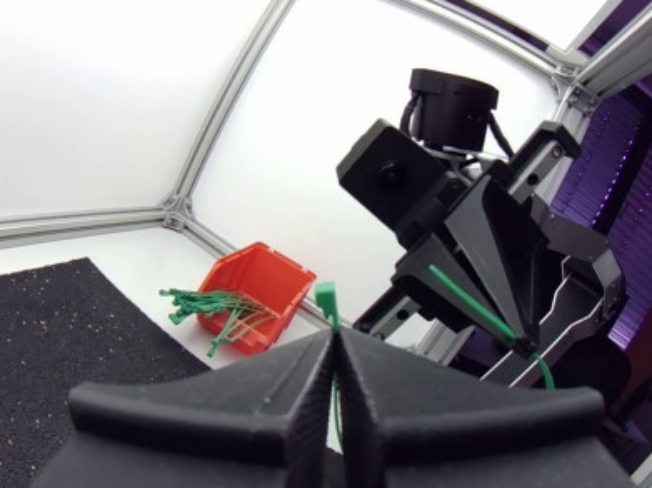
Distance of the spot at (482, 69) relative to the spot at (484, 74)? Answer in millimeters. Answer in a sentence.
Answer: The Euclidean distance from the spot at (484, 74) to the spot at (482, 69) measures 12 mm.
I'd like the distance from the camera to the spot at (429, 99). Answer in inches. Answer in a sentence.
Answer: From where the picture was taken, the spot at (429, 99) is about 9.3 in away.
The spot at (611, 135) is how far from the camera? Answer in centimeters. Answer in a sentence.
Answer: The range from the camera to the spot at (611, 135) is 207.2 cm.
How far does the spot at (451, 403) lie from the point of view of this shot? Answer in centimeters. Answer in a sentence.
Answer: The distance from the camera to the spot at (451, 403) is 4.6 cm.
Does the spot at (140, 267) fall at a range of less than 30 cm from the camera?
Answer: No
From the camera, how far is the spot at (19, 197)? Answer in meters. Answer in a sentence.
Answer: The z-distance from the camera to the spot at (19, 197) is 0.493 m.
